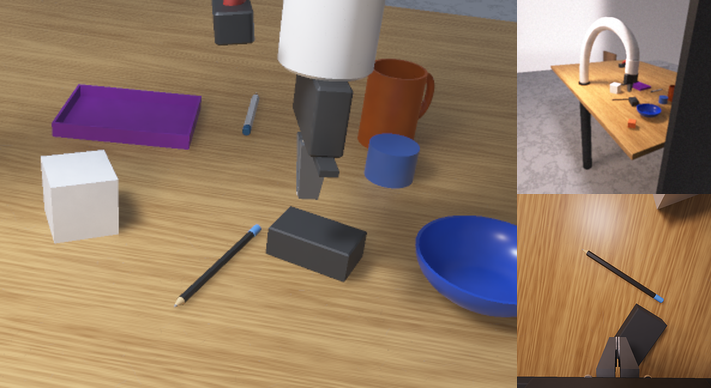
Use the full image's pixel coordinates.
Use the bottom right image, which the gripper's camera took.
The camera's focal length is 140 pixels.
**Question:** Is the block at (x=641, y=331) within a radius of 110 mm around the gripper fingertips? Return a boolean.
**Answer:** True

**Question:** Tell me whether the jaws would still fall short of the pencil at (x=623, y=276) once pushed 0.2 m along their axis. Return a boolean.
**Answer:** False

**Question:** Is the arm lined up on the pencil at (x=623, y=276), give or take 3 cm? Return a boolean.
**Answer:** False

